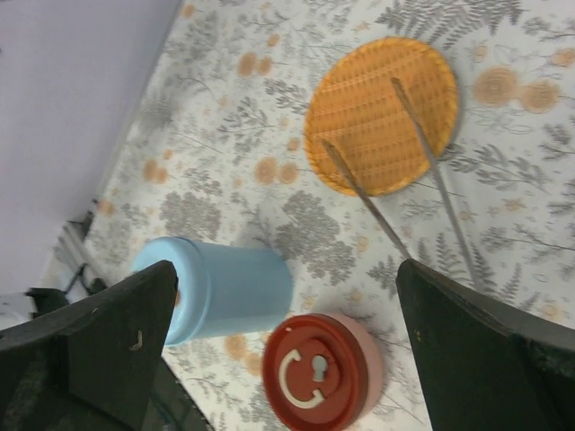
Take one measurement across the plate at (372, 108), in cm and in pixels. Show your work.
True span: about 17.6 cm
Opposite edges: (327, 184), (435, 49)
Apparent span = sqrt((435 - 327)^2 + (184 - 49)^2) = 173 px
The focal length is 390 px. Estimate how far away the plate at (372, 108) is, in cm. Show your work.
Distance = focal length * true span / apparent span = 390 * 17.6 / 173 = 39.7 cm
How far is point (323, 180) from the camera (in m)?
0.445
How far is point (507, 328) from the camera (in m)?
0.081
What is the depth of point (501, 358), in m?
0.077
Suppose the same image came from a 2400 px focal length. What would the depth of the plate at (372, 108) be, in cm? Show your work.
Distance = focal length * true span / apparent span = 2400 * 17.6 / 173 = 244.2 cm
